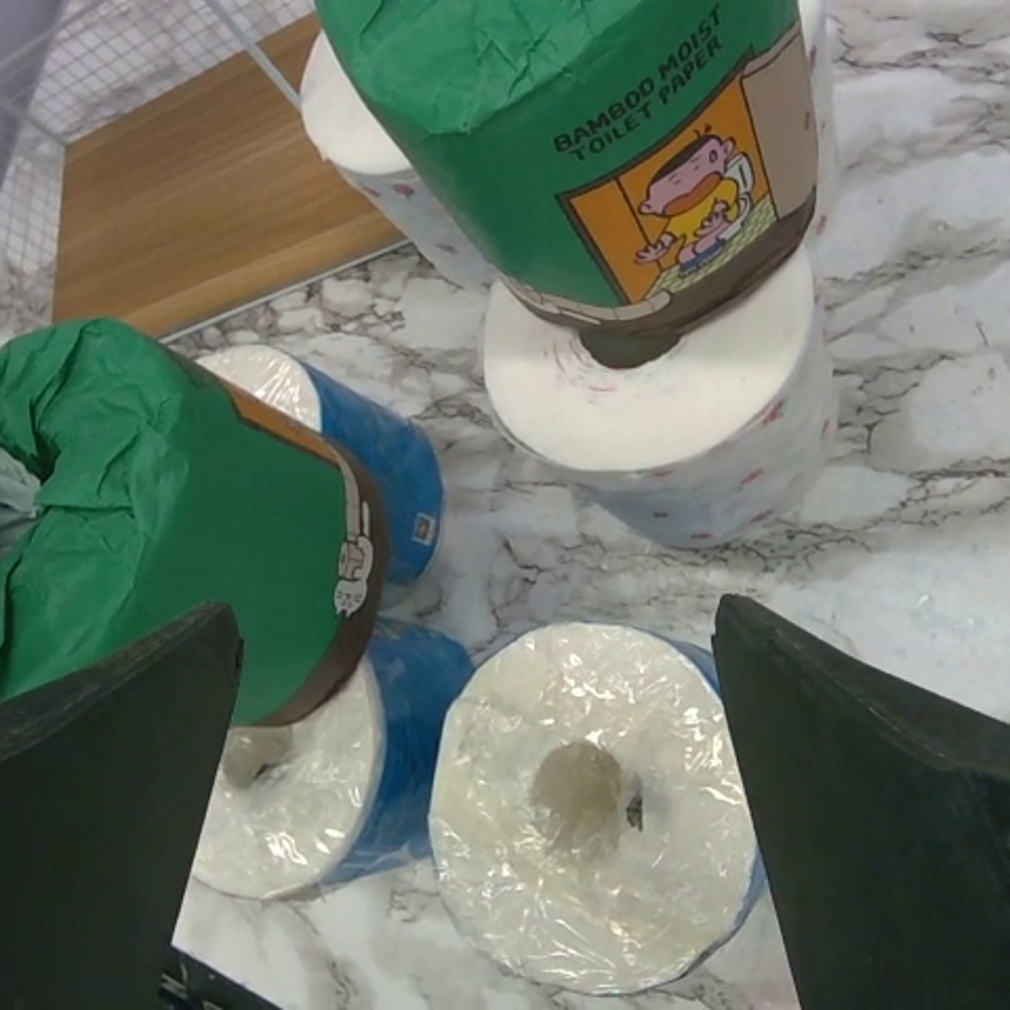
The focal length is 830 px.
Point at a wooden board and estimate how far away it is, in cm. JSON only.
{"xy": [203, 205], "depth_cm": 53.3}
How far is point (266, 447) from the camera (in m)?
0.242
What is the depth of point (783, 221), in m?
0.234
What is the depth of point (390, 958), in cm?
37.8
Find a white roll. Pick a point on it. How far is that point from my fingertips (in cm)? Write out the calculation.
Where the fingertips would meet: pixel (472, 619), depth ≈ 14.9 cm
White roll: pixel (344, 127), depth ≈ 34.7 cm
Ahead = object depth − fingertip depth = 34.7 − 14.9 = 19.8 cm
Right of the fingertips ≈ -6.3 cm
Down from the fingertips ≈ -18.1 cm
Total distance = √(ahead² + right² + down²) = √(19.8² + (-6.3)² + (-18.1)²) = 27.6 cm
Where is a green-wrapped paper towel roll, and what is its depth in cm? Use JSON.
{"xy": [619, 148], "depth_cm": 18.2}
